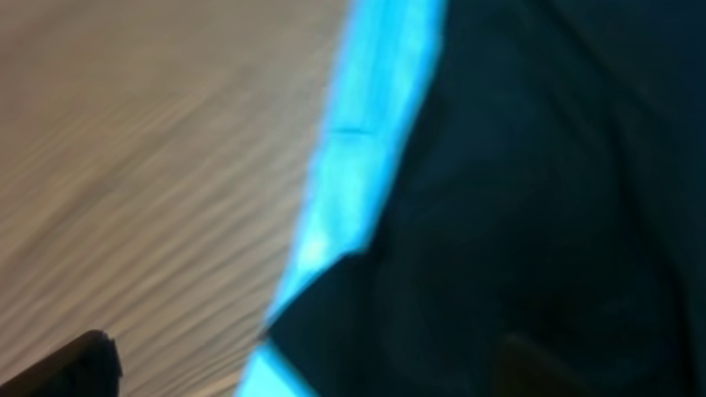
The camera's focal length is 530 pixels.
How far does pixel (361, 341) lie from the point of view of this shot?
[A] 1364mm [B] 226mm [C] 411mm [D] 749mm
B
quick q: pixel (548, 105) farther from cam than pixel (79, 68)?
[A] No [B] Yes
A
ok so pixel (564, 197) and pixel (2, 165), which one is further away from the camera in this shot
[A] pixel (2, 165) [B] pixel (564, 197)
A
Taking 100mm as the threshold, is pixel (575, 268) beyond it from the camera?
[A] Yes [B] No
A
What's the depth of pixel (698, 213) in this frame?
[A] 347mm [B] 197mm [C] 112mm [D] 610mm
B
